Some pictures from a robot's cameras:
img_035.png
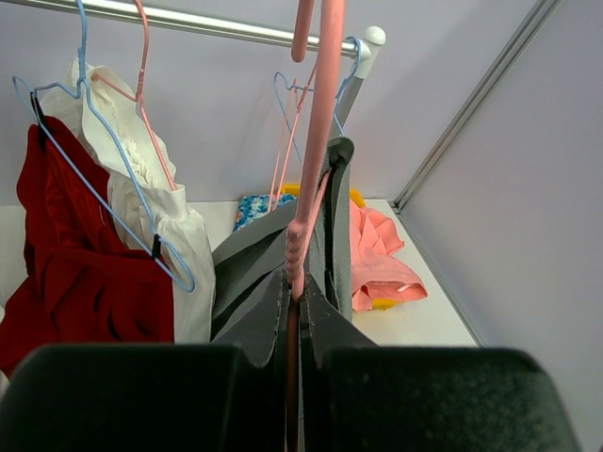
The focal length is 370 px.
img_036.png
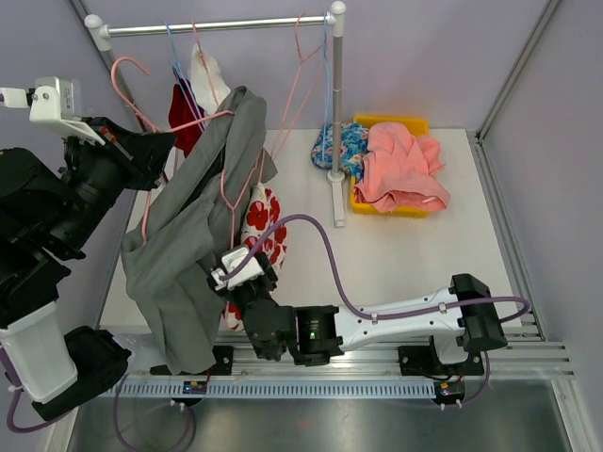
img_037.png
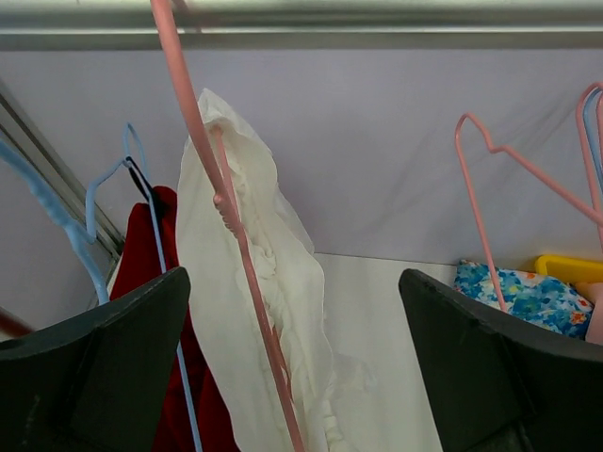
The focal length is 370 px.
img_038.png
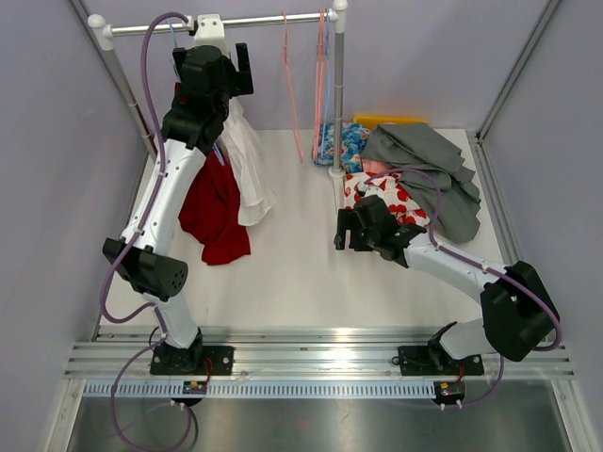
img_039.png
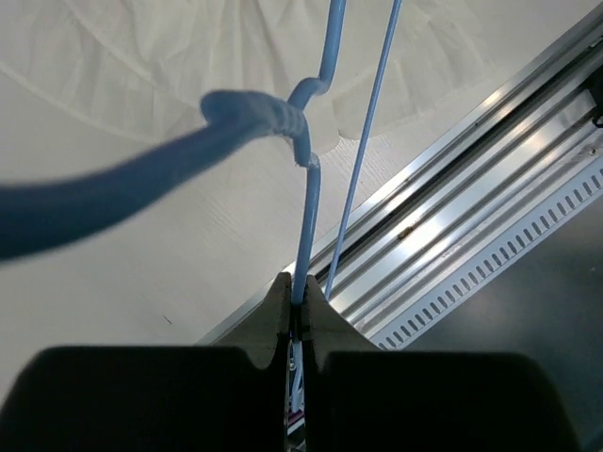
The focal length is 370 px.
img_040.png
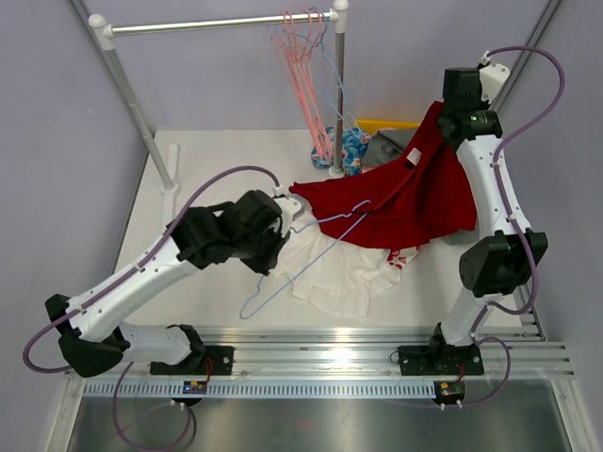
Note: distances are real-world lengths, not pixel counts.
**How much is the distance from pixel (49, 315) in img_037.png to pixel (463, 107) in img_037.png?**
64.1 cm.

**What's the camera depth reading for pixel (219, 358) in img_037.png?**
22.1 cm.

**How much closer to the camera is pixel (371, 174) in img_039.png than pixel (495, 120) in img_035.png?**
54.8 cm.

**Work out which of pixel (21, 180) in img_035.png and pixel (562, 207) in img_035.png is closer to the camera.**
Pixel (21, 180) in img_035.png.

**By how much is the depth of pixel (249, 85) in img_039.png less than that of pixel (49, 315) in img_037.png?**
21.7 cm.

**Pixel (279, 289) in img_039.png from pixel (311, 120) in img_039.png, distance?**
26.8 cm.

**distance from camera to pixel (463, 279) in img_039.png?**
42.3 cm.

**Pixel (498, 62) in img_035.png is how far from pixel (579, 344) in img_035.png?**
68.1 cm.

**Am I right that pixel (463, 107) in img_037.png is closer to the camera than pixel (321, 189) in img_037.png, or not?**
Yes.

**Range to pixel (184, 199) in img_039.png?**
36.8 cm.

